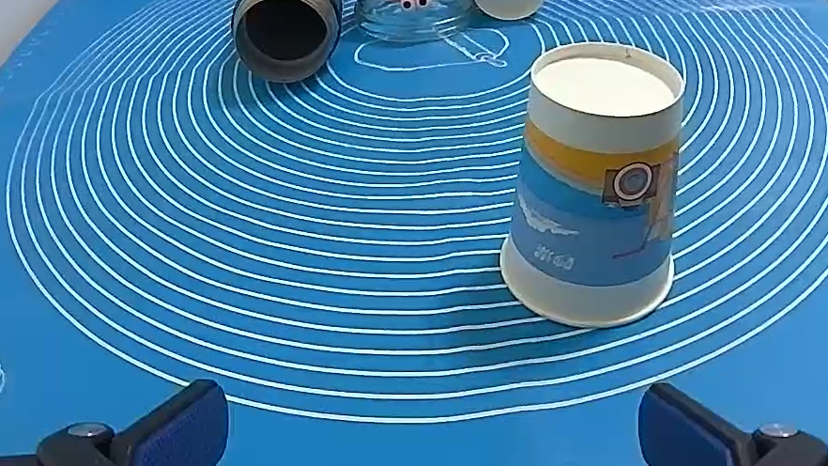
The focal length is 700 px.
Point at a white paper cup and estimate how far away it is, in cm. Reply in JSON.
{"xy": [593, 209], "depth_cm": 22.3}
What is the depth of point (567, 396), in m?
0.227
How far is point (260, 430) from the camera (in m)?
0.221
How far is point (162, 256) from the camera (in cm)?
29.1
